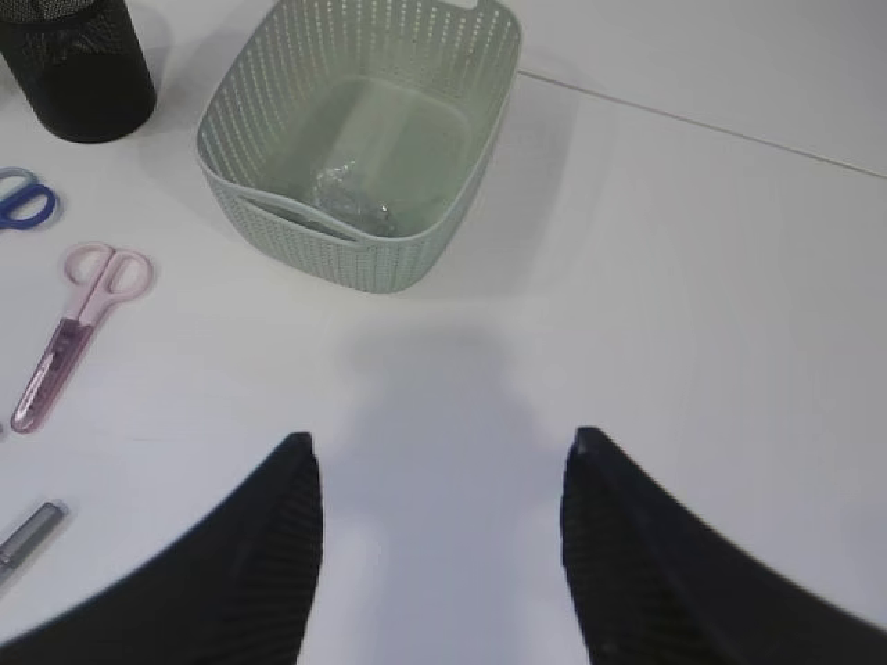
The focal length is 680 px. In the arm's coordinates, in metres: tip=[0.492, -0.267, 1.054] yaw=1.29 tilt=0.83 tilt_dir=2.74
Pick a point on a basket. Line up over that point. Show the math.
Basket: at (390, 90)
Where the gripper would land: (366, 546)
Error right in the image ≈ 0.008 m
Error up in the image ≈ 0.330 m
Image right, in the arm's axes = (cos(yaw), sin(yaw)) = (cos(1.29), sin(1.29)) = (0.277, 0.961)
Image up, in the arm's axes = (-sin(yaw), cos(yaw)) = (-0.961, 0.277)
Move = error right × image right + error up × image up = 0.008 × (0.277, 0.961) + 0.330 × (-0.961, 0.277) = (-0.315, 0.099) m
New position = tip + move = (0.492, -0.267) + (-0.315, 0.099) = (0.177, -0.168) m
Distance to move = √((-0.315)² + 0.099²) = 0.330 m
Lined up before the move (within 0.02 m)? 0.330 ≥ 0.02, so no
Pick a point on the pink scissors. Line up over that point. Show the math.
Pink scissors: at (97, 291)
Where the gripper would land: (366, 546)
Error right in the image ≈ -0.168 m
Error up in the image ≈ 0.148 m
Image right, in the arm's axes = (cos(yaw), sin(yaw)) = (cos(1.29), sin(1.29)) = (0.277, 0.961)
Image up, in the arm's axes = (-sin(yaw), cos(yaw)) = (-0.961, 0.277)
Move = error right × image right + error up × image up = -0.168 × (0.277, 0.961) + 0.148 × (-0.961, 0.277) = (-0.189, -0.120) m
New position = tip + move = (0.492, -0.267) + (-0.189, -0.120) = (0.303, -0.387) m
Distance to move = √((-0.189)² + (-0.120)²) = 0.224 m
Lined up before the move (within 0.02 m)? 0.224 ≥ 0.02, so no
